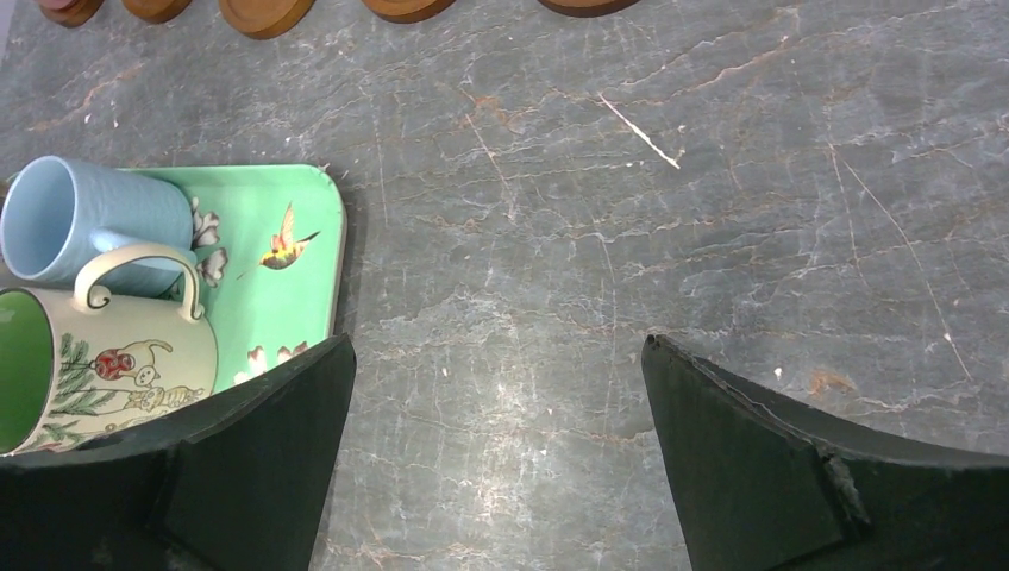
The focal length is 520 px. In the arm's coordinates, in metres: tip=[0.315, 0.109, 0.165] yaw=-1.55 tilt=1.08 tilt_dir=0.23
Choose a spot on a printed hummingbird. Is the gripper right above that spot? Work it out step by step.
Printed hummingbird: pixel (282, 256)
Where the gripper would land: (601, 354)
Error right in the picture ≈ -0.236 m
Error up in the picture ≈ 0.076 m
Picture right, in the arm's axes = (cos(yaw), sin(yaw)) = (cos(-1.55), sin(-1.55)) = (0.021, -1.000)
Picture up, in the arm's axes = (-sin(yaw), cos(yaw)) = (1.000, 0.021)
Move = error right × picture right + error up × picture up = -0.236 × (0.021, -1.000) + 0.076 × (1.000, 0.021) = (0.071, 0.238) m
Goal = tip + move = (0.315, 0.109) + (0.071, 0.238) = (0.386, 0.347) m
Distance to move = √(0.071² + 0.238²) = 0.248 m
Lined up (within 0.02 m)? 0.248 ≥ 0.02, so no
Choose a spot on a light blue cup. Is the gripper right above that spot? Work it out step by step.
Light blue cup: pixel (86, 208)
Where the gripper would land: (601, 354)
Error right in the picture ≈ -0.335 m
Error up in the picture ≈ 0.102 m
Picture right, in the arm's axes = (cos(yaw), sin(yaw)) = (cos(-1.55), sin(-1.55)) = (0.021, -1.000)
Picture up, in the arm's axes = (-sin(yaw), cos(yaw)) = (1.000, 0.021)
Move = error right × picture right + error up × picture up = -0.335 × (0.021, -1.000) + 0.102 × (1.000, 0.021) = (0.095, 0.337) m
Goal = tip + move = (0.315, 0.109) + (0.095, 0.337) = (0.410, 0.446) m
Distance to move = √(0.095² + 0.337²) = 0.350 m
Lined up (within 0.02 m)? 0.350 ≥ 0.02, so no
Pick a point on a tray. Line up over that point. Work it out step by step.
Tray: pixel (268, 302)
Where the gripper would land: (601, 354)
Error right in the picture ≈ -0.249 m
Error up in the picture ≈ 0.042 m
Picture right, in the arm's axes = (cos(yaw), sin(yaw)) = (cos(-1.55), sin(-1.55)) = (0.021, -1.000)
Picture up, in the arm's axes = (-sin(yaw), cos(yaw)) = (1.000, 0.021)
Move = error right × picture right + error up × picture up = -0.249 × (0.021, -1.000) + 0.042 × (1.000, 0.021) = (0.037, 0.250) m
Goal = tip + move = (0.315, 0.109) + (0.037, 0.250) = (0.352, 0.359) m
Distance to move = √(0.037² + 0.250²) = 0.253 m
Lined up already (within 0.02 m)? 0.253 ≥ 0.02, so no
